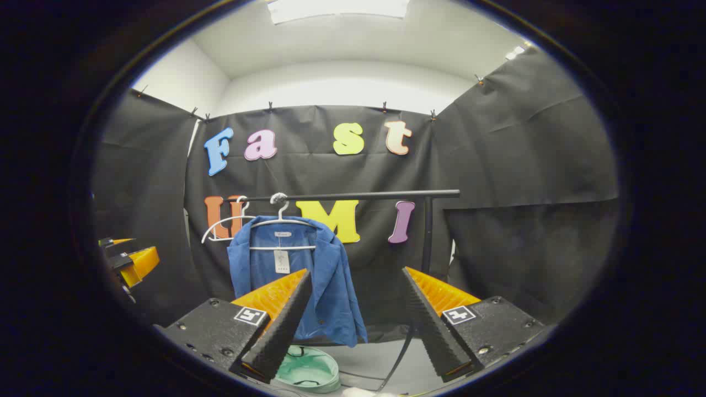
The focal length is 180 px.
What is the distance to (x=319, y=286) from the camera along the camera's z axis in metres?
0.489

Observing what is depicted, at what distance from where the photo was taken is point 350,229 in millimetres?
987

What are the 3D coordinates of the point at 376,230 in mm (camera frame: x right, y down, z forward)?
(130, 188, 1015)

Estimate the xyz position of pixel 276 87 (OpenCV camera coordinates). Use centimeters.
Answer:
(-71.8, -120.1, 118.2)

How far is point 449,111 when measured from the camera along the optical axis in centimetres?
92.7

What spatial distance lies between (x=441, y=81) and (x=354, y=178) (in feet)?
5.178

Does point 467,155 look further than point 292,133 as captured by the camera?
No

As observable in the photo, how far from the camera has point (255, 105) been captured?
1188 millimetres

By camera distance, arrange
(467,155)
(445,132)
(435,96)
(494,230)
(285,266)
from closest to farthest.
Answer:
(285,266) < (494,230) < (467,155) < (445,132) < (435,96)

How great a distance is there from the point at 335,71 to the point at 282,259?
183.8cm

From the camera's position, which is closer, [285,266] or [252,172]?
[285,266]

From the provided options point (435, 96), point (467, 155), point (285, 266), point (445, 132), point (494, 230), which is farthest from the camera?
point (435, 96)

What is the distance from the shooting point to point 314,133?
3.392 feet

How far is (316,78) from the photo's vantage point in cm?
122.6

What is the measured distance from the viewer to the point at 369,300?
1.012 meters

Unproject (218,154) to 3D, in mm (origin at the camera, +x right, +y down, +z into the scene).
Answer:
(-863, -348, 832)

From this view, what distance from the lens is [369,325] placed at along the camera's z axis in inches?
40.99

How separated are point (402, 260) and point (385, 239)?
218 mm

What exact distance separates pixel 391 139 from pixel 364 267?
948 millimetres

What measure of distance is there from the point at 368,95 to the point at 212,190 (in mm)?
1434

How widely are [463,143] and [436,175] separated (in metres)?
0.316

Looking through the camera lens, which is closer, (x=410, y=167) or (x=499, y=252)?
(x=499, y=252)

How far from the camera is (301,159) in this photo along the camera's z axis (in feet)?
3.285
